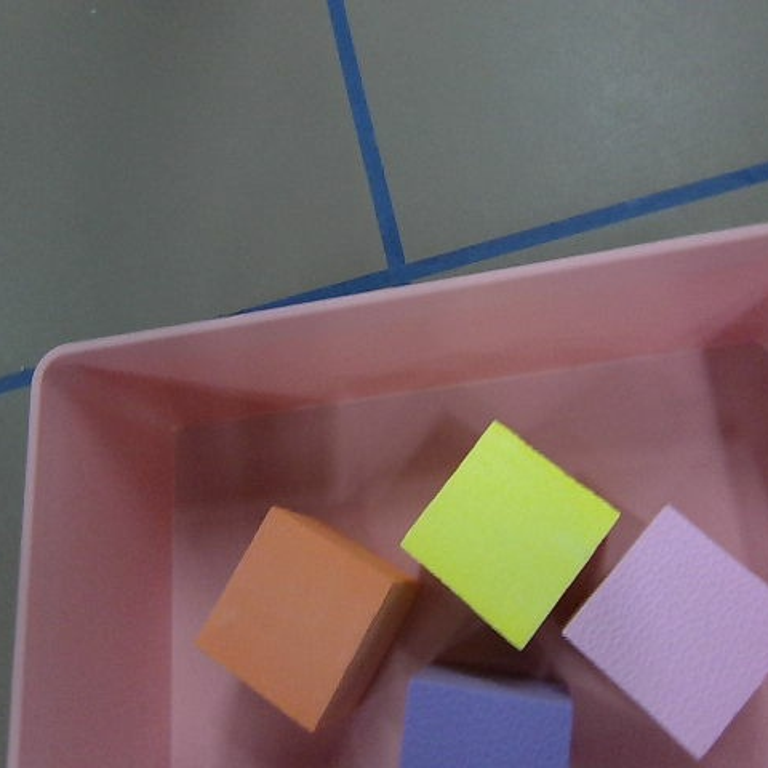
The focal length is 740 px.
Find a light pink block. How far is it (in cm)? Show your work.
Position in the image: (680, 624)
Opposite edges: (631, 695), (740, 563)
Apparent size = √((740 - 631)² + (695 - 563)²) = 171 px
Real size ≈ 6.1 cm
Distance from the camera = focal length · real size / apparent size = 740 · 6.1 / 171 = 26.4 cm
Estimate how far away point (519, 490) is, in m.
0.291
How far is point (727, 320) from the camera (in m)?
0.322
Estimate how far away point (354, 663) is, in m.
0.291
